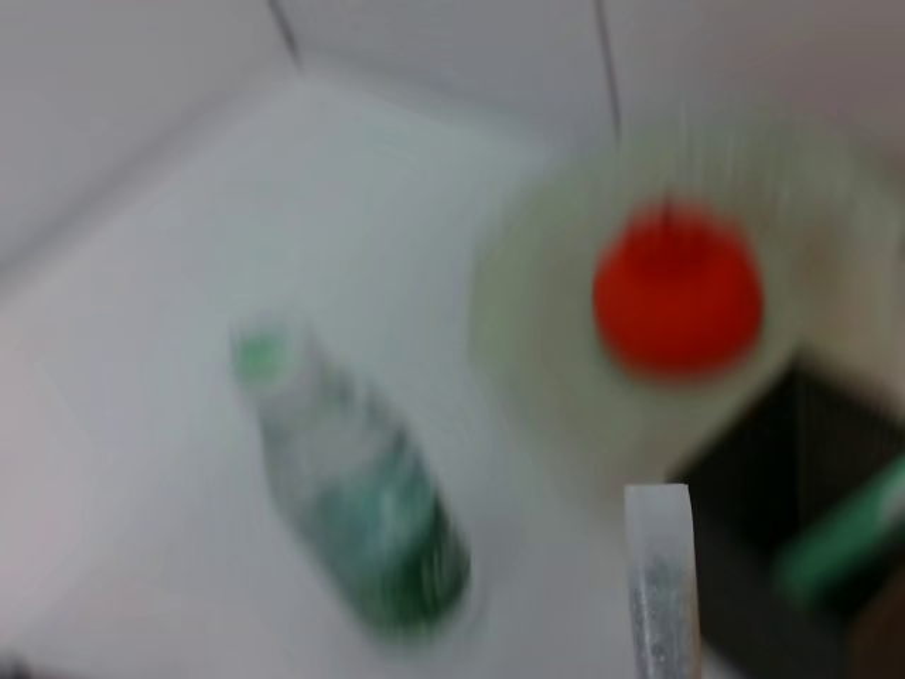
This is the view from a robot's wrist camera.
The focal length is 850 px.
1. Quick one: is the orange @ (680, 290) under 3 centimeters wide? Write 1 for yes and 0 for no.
0
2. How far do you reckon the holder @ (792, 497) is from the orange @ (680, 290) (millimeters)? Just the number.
121
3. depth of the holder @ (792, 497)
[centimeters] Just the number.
35.2
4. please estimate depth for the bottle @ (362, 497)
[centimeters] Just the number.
32.6
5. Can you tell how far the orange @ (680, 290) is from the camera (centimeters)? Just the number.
42.9
